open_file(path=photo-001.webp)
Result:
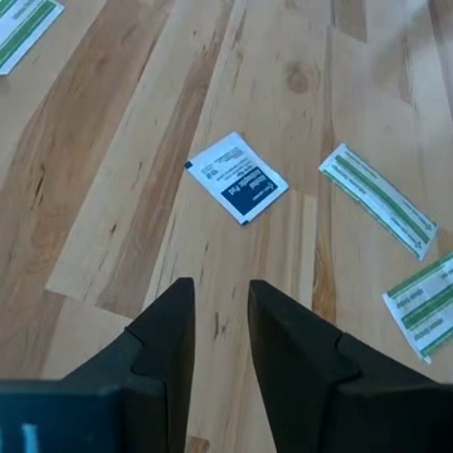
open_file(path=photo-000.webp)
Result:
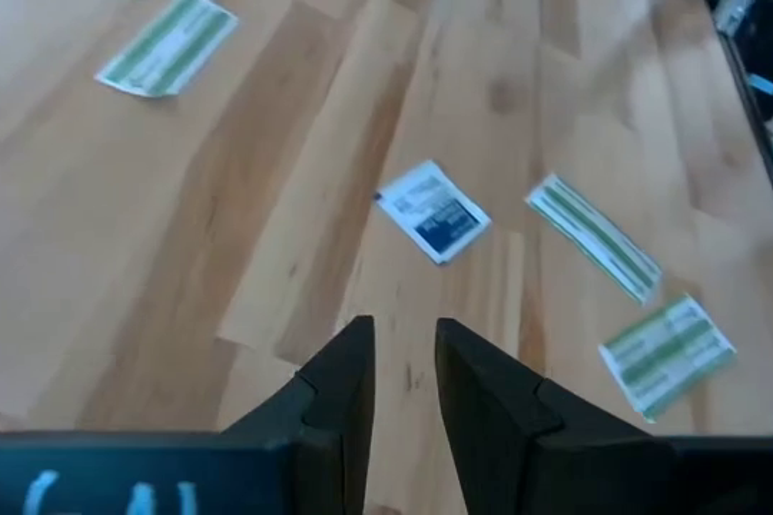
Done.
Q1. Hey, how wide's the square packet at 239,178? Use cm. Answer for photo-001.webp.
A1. 5.1 cm

